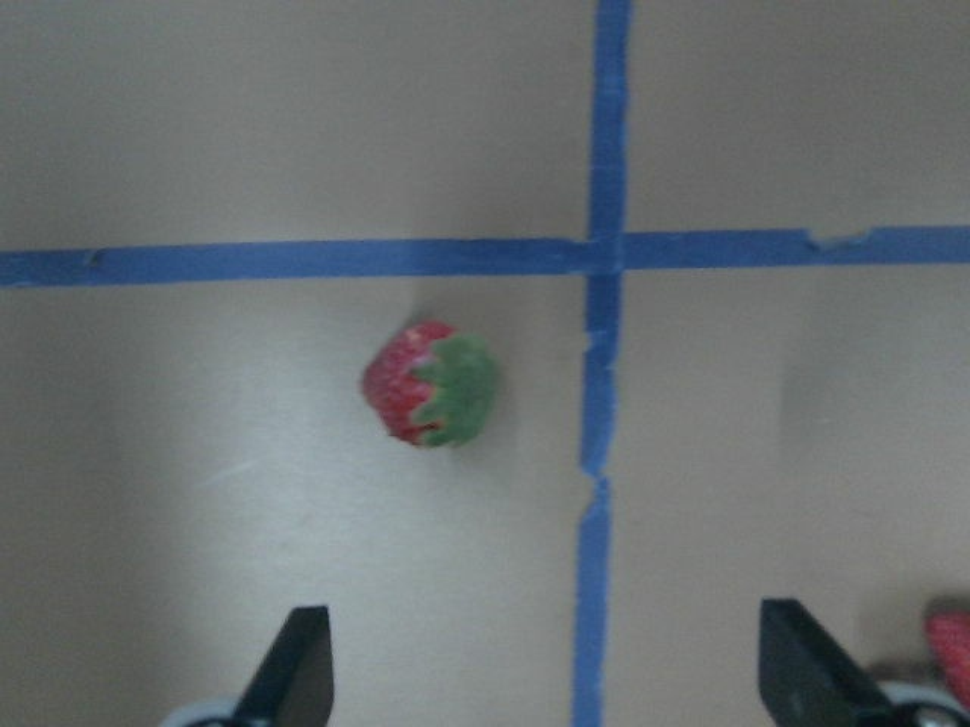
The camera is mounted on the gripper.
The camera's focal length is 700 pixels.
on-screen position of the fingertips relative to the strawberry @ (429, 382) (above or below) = Below
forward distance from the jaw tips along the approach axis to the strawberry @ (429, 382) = 1.3 centimeters
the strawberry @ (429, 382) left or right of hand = Left
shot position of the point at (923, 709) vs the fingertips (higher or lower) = Lower
